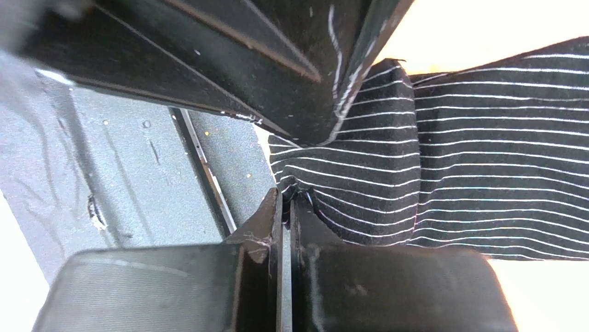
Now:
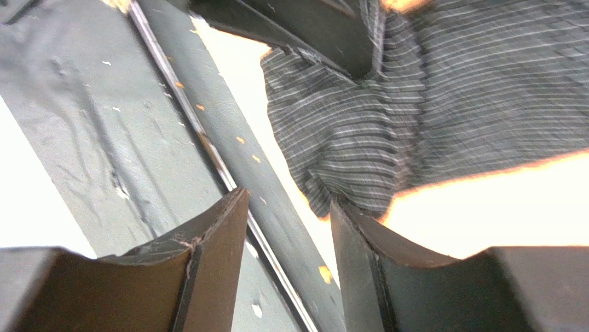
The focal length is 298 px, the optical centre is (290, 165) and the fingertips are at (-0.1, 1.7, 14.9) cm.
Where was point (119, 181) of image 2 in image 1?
[96, 209]
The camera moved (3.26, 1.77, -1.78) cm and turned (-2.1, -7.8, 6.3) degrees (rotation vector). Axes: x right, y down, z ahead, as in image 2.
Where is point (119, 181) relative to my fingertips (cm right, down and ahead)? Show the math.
In image 1: (96, 209)
Lens distortion: small
With the camera's turn undone = (96, 209) rotated by (2.1, 7.8, -6.3) degrees = (155, 212)
Parallax in x = 155 - 119 = 36 px
Pixels from centre = 155 - 290 = -135 px
Depth = (focal length · move right - pixels from centre · move ahead) / parallax = (298 · 3.26 - (-135) · (-1.78)) / 36 = (971.48 - 240.3) / 36 = 731.18 / 36 = 20.3 cm
Right of the camera ≈ -11.8 cm
Down from the camera ≈ 1.2 cm
From the fingertips = (right, down, depth) - fingertips = (-11.8, 1.2, 20.3) - (-0.1, 1.7, 14.9) = (-11.7, -0.5, 5.4) cm
Between the fingers? no
